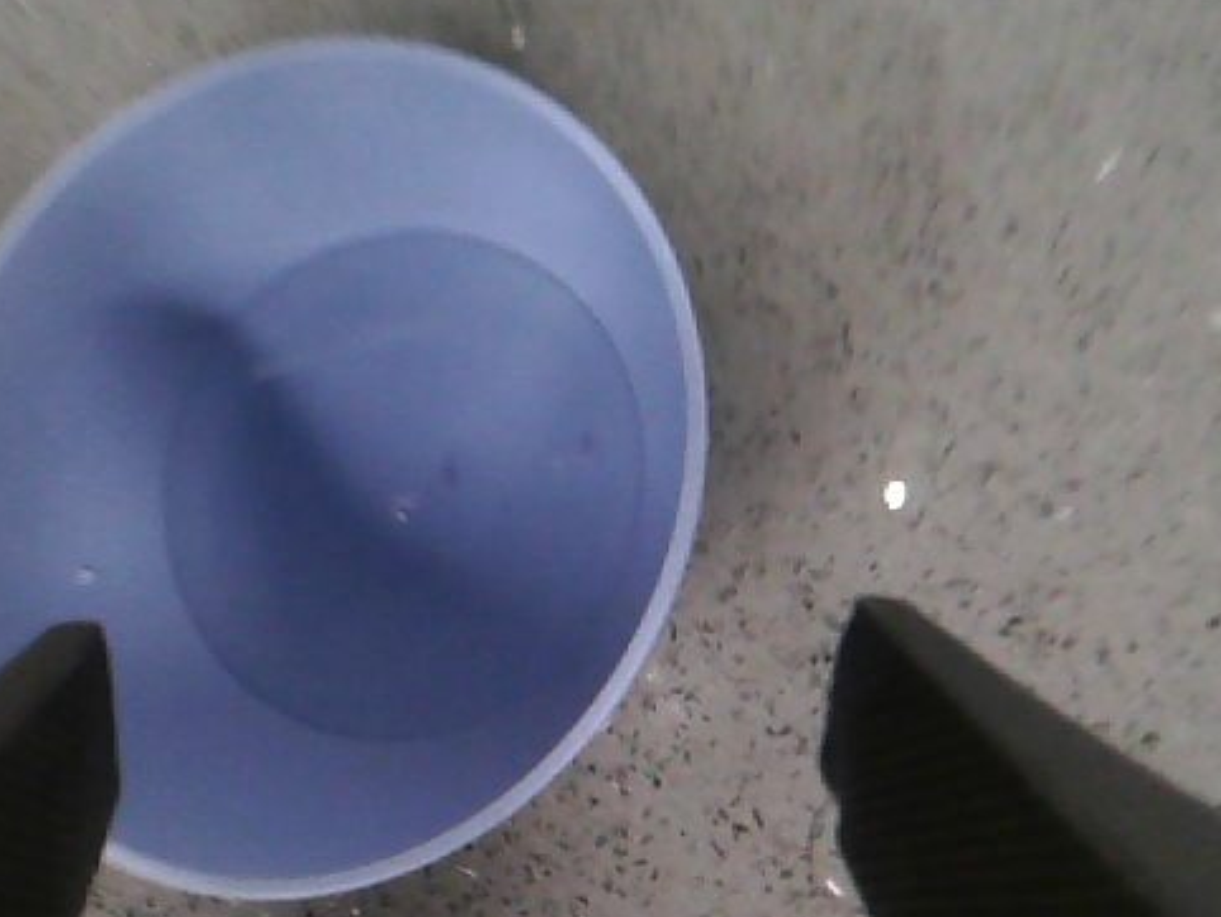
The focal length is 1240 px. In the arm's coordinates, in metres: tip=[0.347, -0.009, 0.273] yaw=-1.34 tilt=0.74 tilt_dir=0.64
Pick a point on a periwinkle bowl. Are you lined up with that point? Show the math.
Periwinkle bowl: pixel (317, 464)
Going straight down, the gripper lands at: (737, 723)
Gap right in the picture ≈ -0.089 m
Gap up in the picture ≈ 0.061 m
Picture right, in the arm's axes = (cos(yaw), sin(yaw)) = (cos(-1.34), sin(-1.34)) = (0.229, -0.973)
Picture up, in the arm's axes = (-sin(yaw), cos(yaw)) = (0.973, 0.229)
Move = gap right · picture right + gap up · picture up = -0.089 · (0.229, -0.973) + 0.061 · (0.973, 0.229) = (0.039, 0.101) m
Goal = tip + move = (0.347, -0.009) + (0.039, 0.101) = (0.386, 0.092) m
Distance to move = √(0.039² + 0.101²) = 0.108 m
Lined up (within 0.02 m)? 0.108 ≥ 0.02, so no
